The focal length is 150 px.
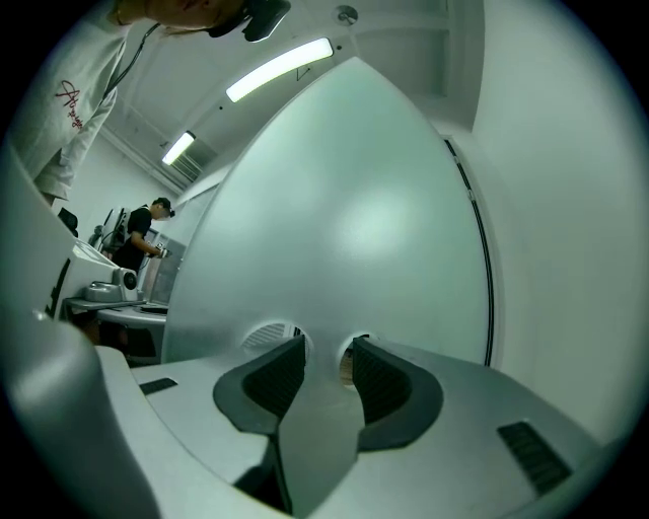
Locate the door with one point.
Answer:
(345, 232)

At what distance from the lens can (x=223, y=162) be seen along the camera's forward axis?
85.05 inches

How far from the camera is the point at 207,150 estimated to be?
265.7cm

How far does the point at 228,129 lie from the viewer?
221.4 centimetres

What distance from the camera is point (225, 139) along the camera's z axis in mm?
2425

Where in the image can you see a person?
[138,225]

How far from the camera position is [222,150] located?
2.687m
